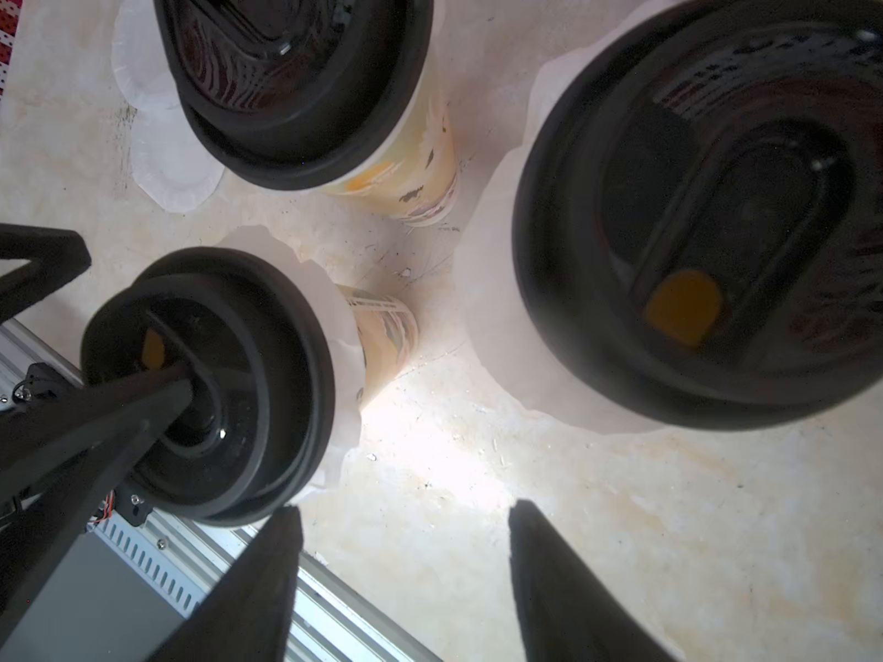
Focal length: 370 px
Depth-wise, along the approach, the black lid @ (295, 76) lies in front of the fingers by 6 centimeters.
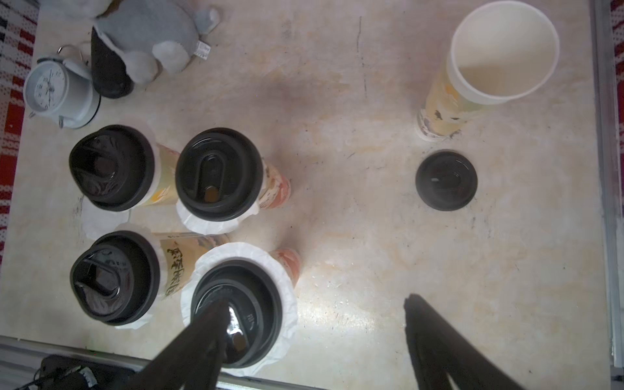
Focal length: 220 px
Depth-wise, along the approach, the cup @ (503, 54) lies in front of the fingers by 18 centimeters.
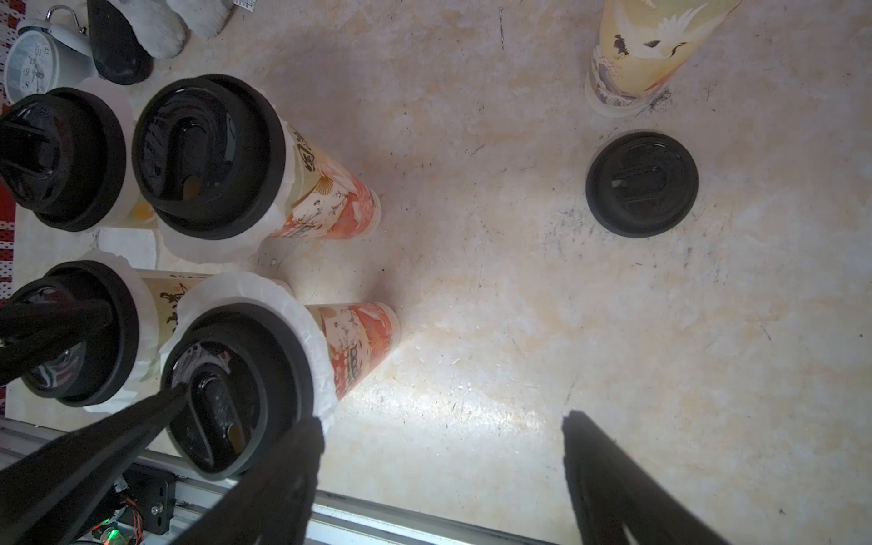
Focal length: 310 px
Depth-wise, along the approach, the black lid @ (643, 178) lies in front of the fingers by 21 centimeters.
